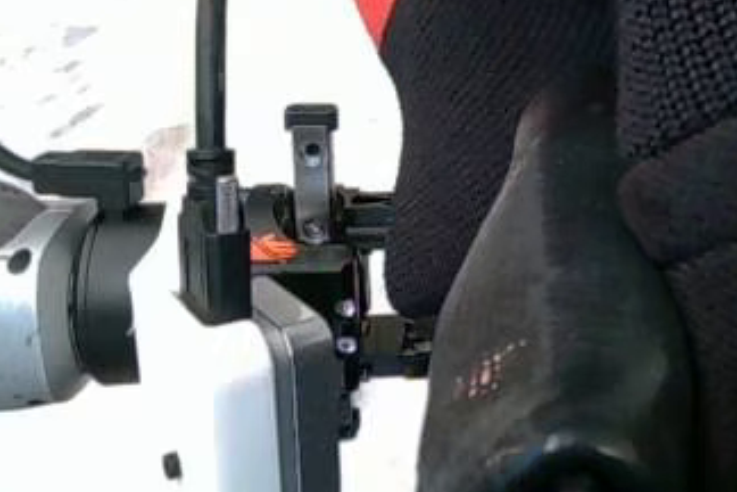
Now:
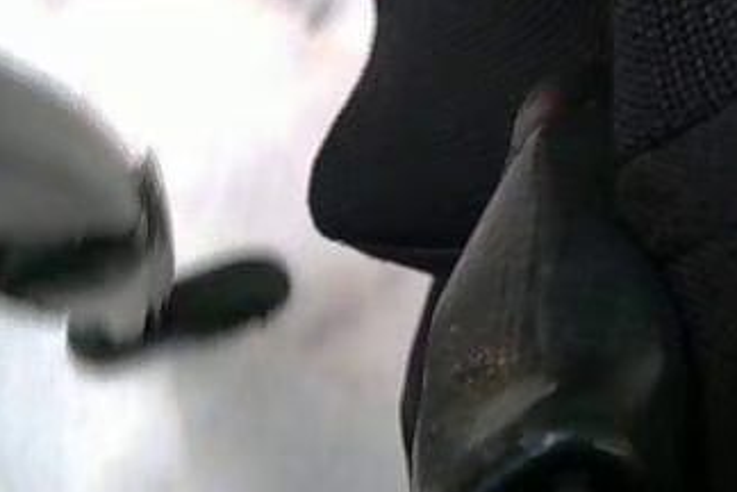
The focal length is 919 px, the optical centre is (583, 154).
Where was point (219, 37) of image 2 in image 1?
hidden
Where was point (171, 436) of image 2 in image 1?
out of view
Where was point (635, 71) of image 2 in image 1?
on the gripper
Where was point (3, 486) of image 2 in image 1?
out of view
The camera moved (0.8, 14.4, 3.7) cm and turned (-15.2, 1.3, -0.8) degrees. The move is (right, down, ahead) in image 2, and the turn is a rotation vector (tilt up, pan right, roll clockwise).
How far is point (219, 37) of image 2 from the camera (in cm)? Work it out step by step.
Same point in image 1: hidden, so can't triangulate
Depth by eye ≈ 95.6 cm
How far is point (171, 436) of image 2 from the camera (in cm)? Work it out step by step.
Same point in image 1: out of view, so can't triangulate
Depth by eye ≈ 78.5 cm
